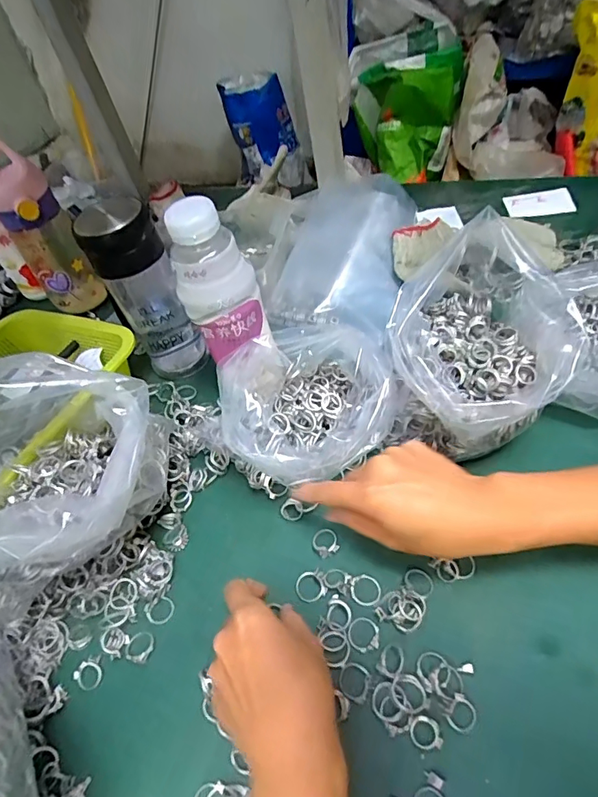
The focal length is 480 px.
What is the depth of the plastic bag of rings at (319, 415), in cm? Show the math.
Endpoints: (219, 404), (398, 404)
Real size ≈ 15.3 cm
Apparent size = 398 - 219 = 179 px
Depth = focal length * real size / apparent size = 480 * 15.3 / 179 = 41.0 cm
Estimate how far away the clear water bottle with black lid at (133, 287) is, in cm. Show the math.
Endpoints: (97, 200), (199, 368)
Real size ≈ 19.8 cm
Apparent size = sqrt((199 - 97)^2 + (368 - 200)^2) = 197 px
Depth = focal length * real size / apparent size = 480 * 19.8 / 197 = 48.2 cm
